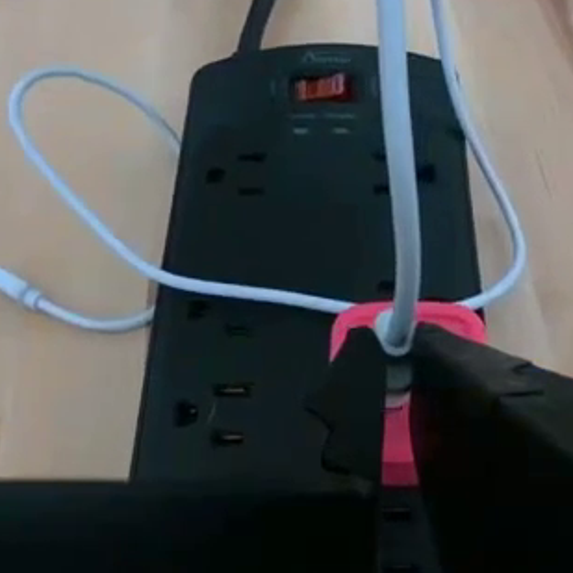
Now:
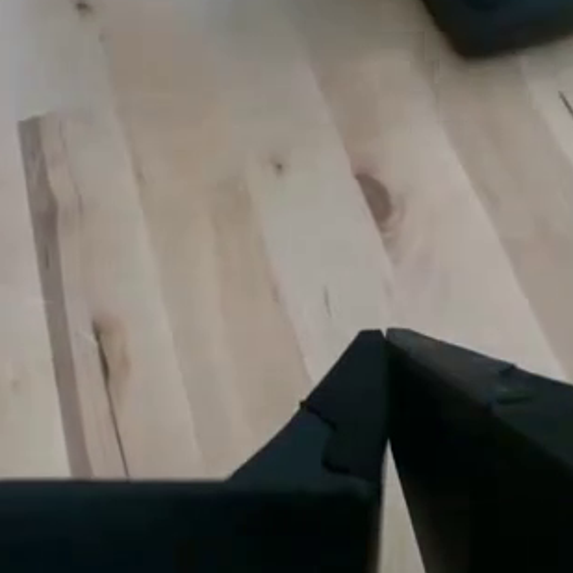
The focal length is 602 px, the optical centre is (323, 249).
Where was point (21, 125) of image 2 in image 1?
[154, 285]
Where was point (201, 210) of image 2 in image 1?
hidden
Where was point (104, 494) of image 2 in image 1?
on the gripper
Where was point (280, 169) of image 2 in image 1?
hidden
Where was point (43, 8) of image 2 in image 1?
hidden
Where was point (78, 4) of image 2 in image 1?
hidden
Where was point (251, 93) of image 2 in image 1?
hidden
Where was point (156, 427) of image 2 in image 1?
out of view
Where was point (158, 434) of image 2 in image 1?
out of view
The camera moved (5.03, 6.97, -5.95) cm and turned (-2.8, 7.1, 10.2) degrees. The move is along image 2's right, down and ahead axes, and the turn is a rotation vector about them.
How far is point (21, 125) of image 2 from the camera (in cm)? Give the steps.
Match in image 1: (154, 285)
Lens distortion: small
Without the rotation = (154, 285) rotated by (2.8, -7.1, -10.2) degrees = (78, 294)
Disparity in y = 294 - 125 = 169 px
Pixels from centre = 294 - 249 = 45 px
Depth = (focal length × move down - pixels from centre × move ahead) / disparity = (602 × 6.97 - 45 × (-5.95)) / 169 = (4195.94 - (-267.75)) / 169 = 4463.69 / 169 = 26.4 cm
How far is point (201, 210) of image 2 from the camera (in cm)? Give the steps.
Match in image 1: hidden, so can't triangulate
Estimated depth ≈ 24.4 cm
